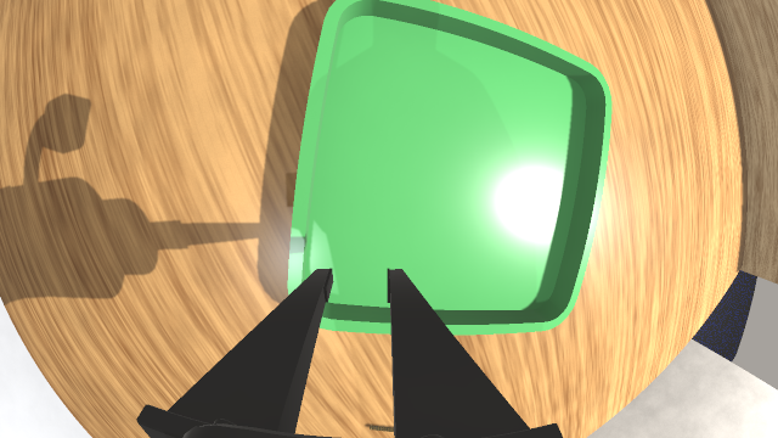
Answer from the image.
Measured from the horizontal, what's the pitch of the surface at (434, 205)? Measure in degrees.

0

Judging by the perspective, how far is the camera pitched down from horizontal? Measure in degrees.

76

